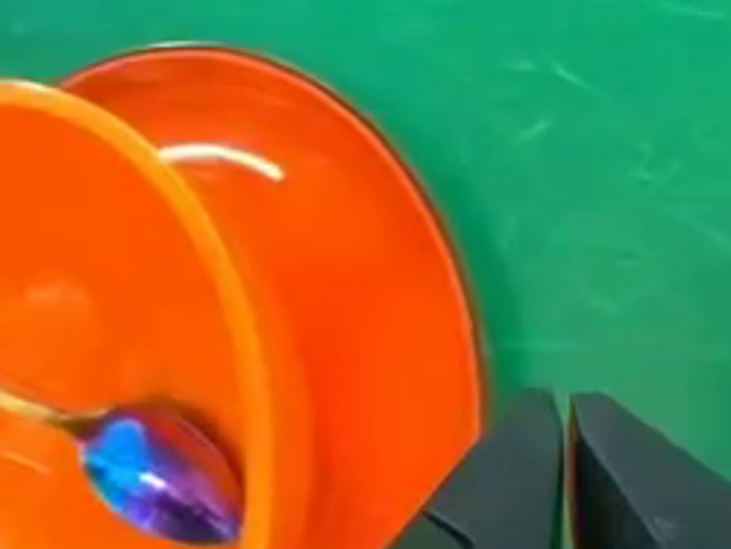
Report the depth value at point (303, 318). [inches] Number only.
13.8
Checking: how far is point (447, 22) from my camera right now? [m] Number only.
0.345
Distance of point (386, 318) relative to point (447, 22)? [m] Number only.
0.109
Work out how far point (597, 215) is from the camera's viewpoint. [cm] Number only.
31.2
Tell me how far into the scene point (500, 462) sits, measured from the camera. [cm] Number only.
8.5
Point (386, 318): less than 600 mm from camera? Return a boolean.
True
